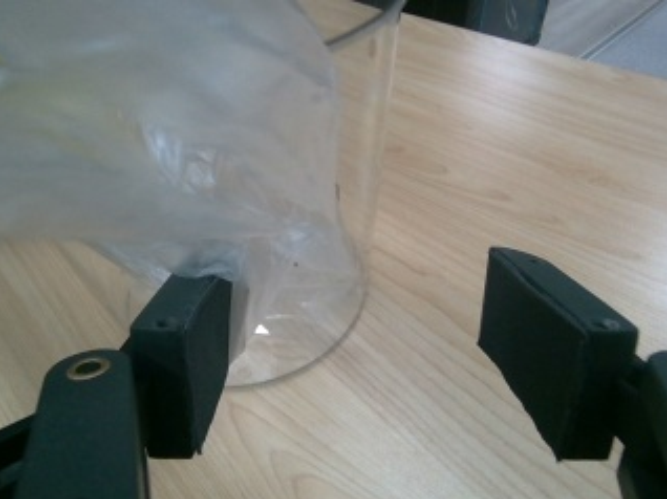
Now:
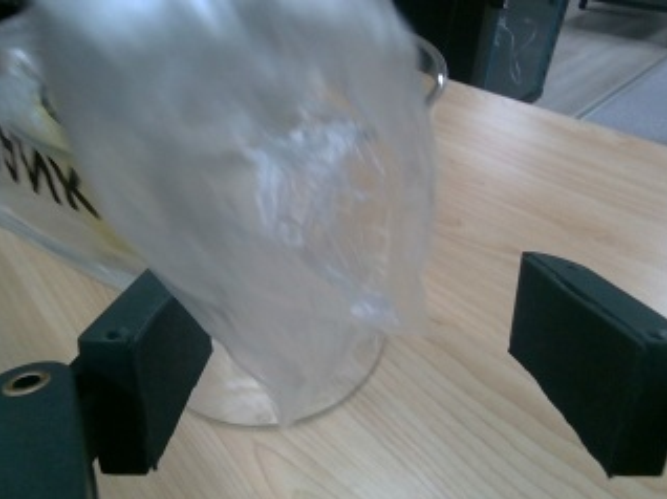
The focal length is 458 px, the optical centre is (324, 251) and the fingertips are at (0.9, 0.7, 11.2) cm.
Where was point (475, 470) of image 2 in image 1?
[458, 422]
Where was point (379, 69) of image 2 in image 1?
out of view
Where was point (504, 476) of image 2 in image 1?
[488, 427]
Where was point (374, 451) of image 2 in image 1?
[354, 408]
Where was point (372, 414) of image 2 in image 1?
[352, 369]
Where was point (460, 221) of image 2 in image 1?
[446, 167]
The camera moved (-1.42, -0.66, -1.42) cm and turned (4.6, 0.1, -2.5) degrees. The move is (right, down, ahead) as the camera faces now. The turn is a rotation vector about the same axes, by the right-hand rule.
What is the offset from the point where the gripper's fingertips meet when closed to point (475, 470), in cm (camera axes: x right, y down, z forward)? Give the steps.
In image 1: (458, 422)
Lens distortion: small
Corrected for the turn = (458, 422) rotated by (-4.6, -0.1, 2.5) degrees = (453, 471)
Disparity in x = 453 − 475 = -22 px
Pixels from centre = 453 − 324 = 129 px
Depth = (focal length × move right − pixels from centre × move ahead) ÷ disparity = (458 × (-1.42) − 129 × (-1.42)) ÷ (-22) = (-650.36 − (-183.18)) ÷ (-22) = -467.18 ÷ (-22) = 21.2 cm
Right of the camera ≈ 7.1 cm
Down from the camera ≈ 10.3 cm
Offset = (right, down, depth) − fingertips = (7.1, 10.3, 21.2) − (0.9, 0.7, 11.2) = (6.2, 9.6, 10.0) cm
If I closed now, would that point be between the fingertips? no
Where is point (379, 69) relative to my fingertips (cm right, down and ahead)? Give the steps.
In image 1: out of view, so can't triangulate
Depth by eye ≈ 9.8 cm
Right of the camera = (x − centre x) × depth ÷ focal length = (379 − 324) × 9.8 ÷ 458 = 1.2 cm
Down from the camera = (y − centre y) × depth ÷ focal length = (69 − 251) × 9.8 ÷ 458 = -3.9 cm
Offset = (right, down, depth) − fingertips = (1.2, -3.9, 9.8) − (0.9, 0.7, 11.2) = (0.3, -4.6, -1.4) cm
If I closed now, would that point be between the fingertips? no
